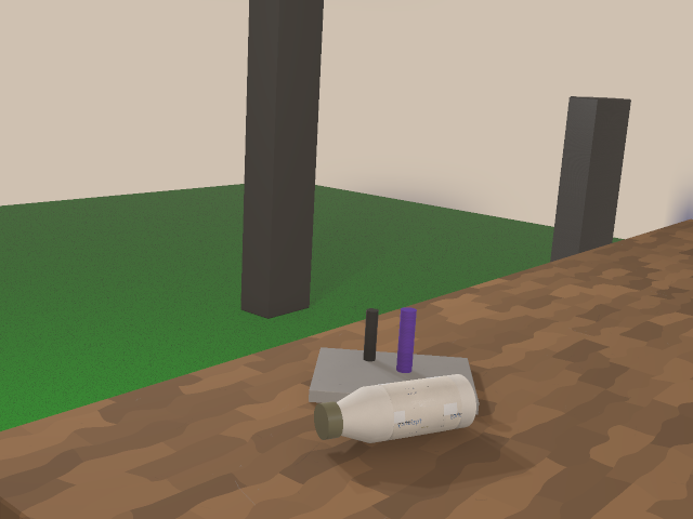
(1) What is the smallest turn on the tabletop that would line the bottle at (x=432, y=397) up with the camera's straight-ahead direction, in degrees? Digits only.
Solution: 63
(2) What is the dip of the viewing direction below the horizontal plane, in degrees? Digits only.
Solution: 13
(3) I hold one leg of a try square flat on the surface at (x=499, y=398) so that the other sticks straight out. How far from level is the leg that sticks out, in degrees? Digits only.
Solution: 90
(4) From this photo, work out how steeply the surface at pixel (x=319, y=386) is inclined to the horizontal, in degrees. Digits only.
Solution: 2
